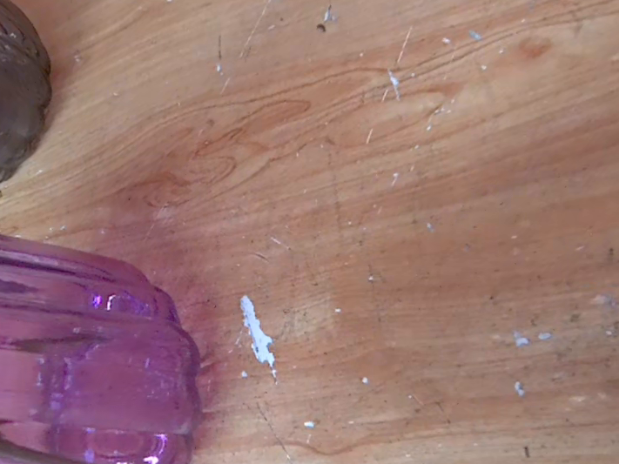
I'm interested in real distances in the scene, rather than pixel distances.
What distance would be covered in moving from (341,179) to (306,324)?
0.054 metres

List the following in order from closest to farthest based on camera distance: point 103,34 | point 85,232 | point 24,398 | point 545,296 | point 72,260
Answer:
1. point 24,398
2. point 72,260
3. point 545,296
4. point 85,232
5. point 103,34

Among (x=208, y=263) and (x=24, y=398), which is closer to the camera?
(x=24, y=398)

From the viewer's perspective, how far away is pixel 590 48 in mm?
222

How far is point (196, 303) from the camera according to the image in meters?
0.239

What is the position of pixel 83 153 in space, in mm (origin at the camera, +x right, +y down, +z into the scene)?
(-115, -37, 283)

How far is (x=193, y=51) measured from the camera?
10.90 inches

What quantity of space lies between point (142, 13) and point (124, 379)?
0.191m

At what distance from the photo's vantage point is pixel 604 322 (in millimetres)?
196

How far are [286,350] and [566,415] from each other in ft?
0.300

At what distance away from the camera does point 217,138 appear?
259 millimetres

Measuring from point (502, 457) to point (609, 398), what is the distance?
1.34 inches

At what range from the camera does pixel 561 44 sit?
226 mm

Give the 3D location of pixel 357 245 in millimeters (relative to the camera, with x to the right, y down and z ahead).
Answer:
(15, 5, 226)

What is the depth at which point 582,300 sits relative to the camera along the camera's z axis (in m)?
0.199

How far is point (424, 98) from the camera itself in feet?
0.772

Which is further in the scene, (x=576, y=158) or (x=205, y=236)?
(x=205, y=236)

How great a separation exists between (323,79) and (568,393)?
0.460 feet

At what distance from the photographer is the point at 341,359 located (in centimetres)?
21.5

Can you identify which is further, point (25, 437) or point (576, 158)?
point (576, 158)

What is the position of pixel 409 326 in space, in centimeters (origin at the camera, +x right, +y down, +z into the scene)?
(3.2, 3.2, 21.2)

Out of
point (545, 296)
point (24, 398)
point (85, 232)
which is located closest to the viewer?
point (24, 398)
